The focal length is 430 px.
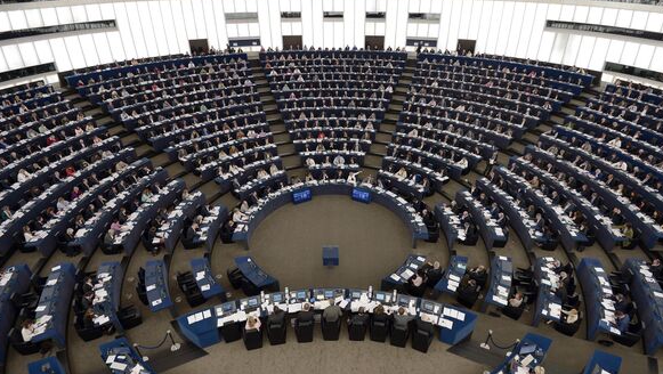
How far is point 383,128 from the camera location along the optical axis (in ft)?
89.3

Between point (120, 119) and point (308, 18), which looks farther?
point (308, 18)

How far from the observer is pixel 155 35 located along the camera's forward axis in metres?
34.1

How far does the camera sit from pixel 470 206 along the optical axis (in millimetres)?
19180

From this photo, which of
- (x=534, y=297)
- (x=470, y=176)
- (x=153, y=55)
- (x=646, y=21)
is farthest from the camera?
(x=153, y=55)

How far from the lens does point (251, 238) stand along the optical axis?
19081mm

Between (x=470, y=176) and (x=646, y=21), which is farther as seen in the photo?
(x=646, y=21)

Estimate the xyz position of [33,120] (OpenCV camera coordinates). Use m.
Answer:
(-16.15, -3.62, 23.25)

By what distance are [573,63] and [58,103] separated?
35.3 metres

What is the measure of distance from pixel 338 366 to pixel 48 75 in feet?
95.5

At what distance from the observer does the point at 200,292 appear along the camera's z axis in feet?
48.8

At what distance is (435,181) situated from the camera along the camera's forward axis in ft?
70.7

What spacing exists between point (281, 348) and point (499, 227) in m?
10.1

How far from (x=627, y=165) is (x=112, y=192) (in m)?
23.9

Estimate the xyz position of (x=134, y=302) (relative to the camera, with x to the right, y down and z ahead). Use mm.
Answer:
(-6894, 4047, 14977)

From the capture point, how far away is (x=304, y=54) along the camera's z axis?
33037 mm

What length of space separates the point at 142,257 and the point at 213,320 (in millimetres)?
5727

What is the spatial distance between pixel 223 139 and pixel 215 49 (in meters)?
15.0

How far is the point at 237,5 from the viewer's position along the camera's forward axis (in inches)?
1397

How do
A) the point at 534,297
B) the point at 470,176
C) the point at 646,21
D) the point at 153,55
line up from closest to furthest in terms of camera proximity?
the point at 534,297 → the point at 470,176 → the point at 646,21 → the point at 153,55

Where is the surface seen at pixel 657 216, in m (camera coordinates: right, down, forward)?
(12.80, 1.14, 16.67)

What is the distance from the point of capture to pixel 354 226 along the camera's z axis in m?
20.0
